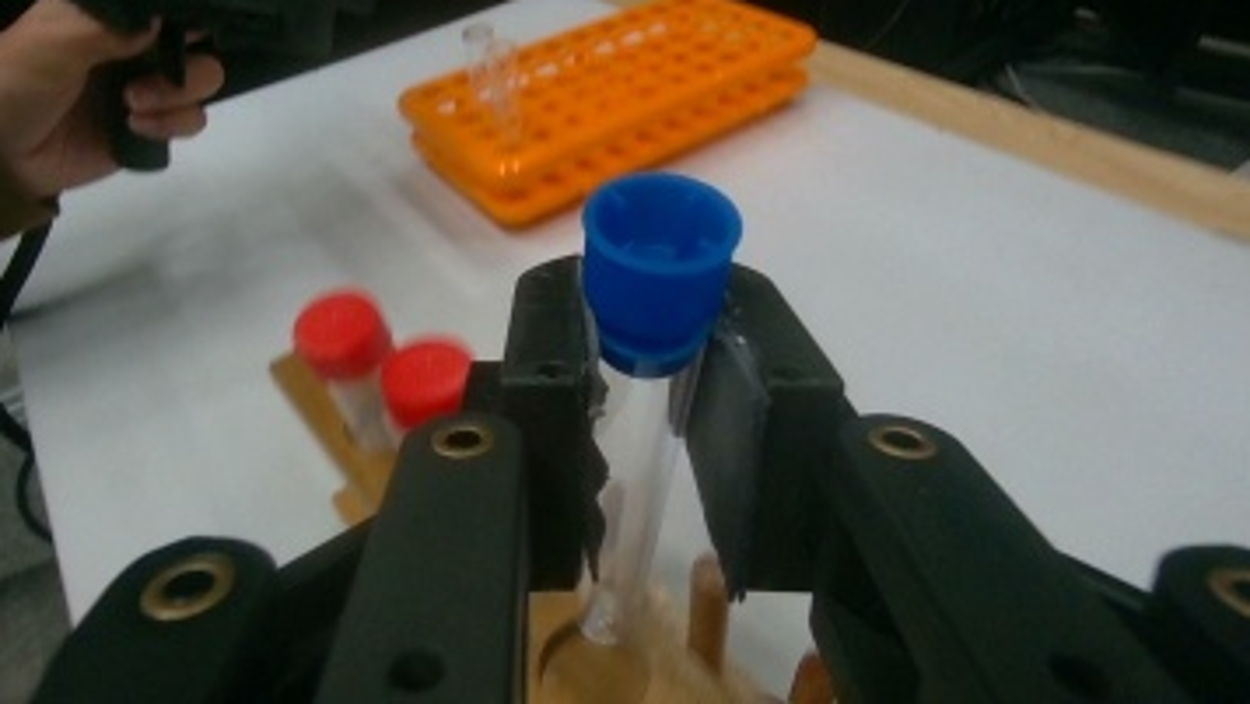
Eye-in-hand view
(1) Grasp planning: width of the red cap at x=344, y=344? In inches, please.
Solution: I'd say 0.8 inches.
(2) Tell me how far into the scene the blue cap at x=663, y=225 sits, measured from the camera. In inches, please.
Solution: The blue cap at x=663, y=225 sits about 3.4 inches away.
